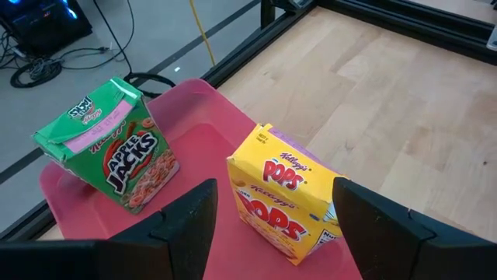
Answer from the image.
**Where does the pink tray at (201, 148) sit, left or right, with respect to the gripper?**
left

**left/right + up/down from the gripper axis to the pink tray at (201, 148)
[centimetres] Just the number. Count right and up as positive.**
-7, -6

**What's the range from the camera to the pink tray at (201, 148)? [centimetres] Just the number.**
31

